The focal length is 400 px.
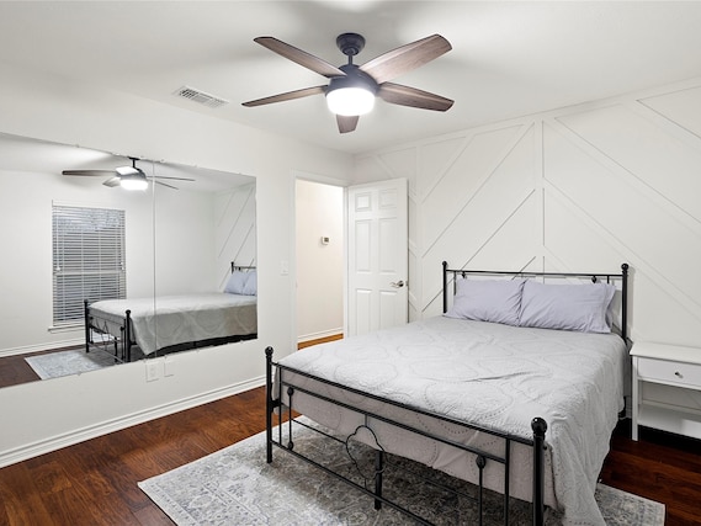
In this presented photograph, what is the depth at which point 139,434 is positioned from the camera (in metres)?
2.99

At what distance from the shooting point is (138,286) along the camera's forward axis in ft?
10.6

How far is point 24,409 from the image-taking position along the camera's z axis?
2672 millimetres

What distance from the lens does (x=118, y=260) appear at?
314cm

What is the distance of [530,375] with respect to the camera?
1927 millimetres

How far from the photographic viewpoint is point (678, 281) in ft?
9.27

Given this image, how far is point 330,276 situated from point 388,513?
14.4ft

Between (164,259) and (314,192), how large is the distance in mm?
2922

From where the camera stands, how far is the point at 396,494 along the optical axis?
82.8 inches

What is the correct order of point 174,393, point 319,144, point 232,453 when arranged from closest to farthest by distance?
point 232,453 < point 174,393 < point 319,144

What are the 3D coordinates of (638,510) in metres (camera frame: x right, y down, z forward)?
(1.45, 1.25, 1.93)

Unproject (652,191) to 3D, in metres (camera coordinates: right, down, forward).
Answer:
(2.31, -0.55, 2.93)

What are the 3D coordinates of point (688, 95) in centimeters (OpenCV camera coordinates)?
(246, -122, 278)

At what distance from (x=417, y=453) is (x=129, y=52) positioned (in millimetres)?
2825

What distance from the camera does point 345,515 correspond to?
1.97m

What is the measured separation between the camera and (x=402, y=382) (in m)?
1.91

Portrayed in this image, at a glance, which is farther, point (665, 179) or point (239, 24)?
point (665, 179)

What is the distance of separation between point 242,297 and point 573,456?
10.2ft

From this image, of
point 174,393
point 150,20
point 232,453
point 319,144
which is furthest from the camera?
point 319,144

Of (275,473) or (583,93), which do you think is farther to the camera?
(583,93)

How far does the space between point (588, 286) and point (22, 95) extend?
13.9 feet

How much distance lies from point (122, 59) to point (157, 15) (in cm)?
66

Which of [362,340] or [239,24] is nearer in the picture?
[239,24]
